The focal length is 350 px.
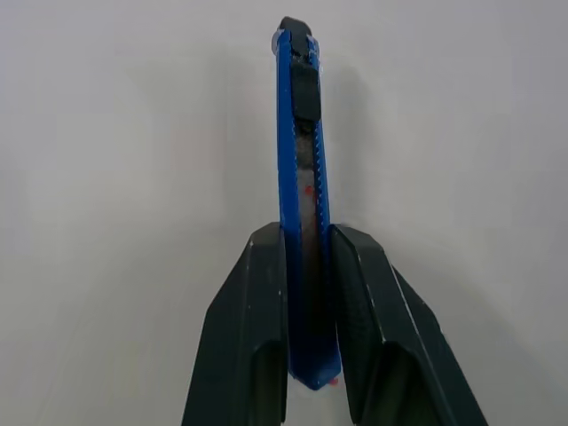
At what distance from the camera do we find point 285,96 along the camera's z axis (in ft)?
0.340

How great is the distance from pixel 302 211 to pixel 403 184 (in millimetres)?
49

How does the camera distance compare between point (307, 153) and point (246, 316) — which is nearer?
point (246, 316)

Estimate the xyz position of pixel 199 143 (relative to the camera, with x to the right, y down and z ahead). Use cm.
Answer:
(-3.2, -2.6, 13.1)

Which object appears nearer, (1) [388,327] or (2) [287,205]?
(1) [388,327]

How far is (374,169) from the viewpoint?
12.5 centimetres

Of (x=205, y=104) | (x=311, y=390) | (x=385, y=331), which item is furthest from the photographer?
(x=205, y=104)

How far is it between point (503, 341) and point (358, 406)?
0.057 m

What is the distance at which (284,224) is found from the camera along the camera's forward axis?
0.091 meters

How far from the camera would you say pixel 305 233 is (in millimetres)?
91

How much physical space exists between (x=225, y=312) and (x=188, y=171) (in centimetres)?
7.2

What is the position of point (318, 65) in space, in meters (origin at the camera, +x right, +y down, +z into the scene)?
(0.011, -0.048, 0.113)

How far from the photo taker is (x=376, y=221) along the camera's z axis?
11.4cm

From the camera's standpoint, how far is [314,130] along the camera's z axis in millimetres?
103

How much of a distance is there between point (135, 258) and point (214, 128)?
2.25 inches

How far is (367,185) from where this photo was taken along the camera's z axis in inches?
4.79

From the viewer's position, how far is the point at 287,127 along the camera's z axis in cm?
10.0

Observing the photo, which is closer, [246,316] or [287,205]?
[246,316]

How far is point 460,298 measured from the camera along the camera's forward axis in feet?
0.338

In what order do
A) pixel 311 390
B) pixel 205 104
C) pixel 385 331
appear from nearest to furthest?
1. pixel 385 331
2. pixel 311 390
3. pixel 205 104

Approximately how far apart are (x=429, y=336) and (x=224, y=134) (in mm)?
100

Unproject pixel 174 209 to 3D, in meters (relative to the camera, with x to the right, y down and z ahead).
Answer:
(-0.036, -0.002, 0.117)

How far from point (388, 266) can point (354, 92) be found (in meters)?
0.093
